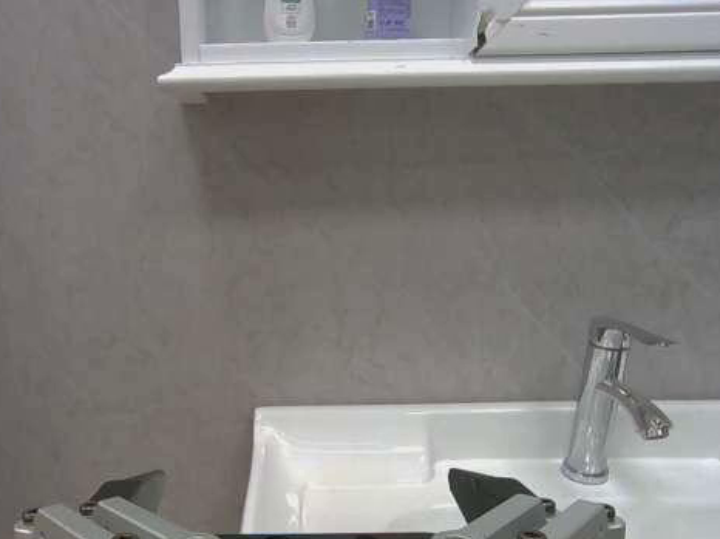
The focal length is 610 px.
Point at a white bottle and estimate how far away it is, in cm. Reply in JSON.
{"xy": [289, 16], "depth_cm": 58.1}
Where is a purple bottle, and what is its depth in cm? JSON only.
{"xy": [388, 8], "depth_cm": 57.8}
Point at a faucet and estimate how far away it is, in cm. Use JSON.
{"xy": [604, 388], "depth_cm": 66.5}
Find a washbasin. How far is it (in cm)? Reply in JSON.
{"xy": [337, 468], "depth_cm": 72.4}
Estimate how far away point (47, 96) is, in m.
0.688
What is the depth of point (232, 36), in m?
0.664
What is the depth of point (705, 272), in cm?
73.0
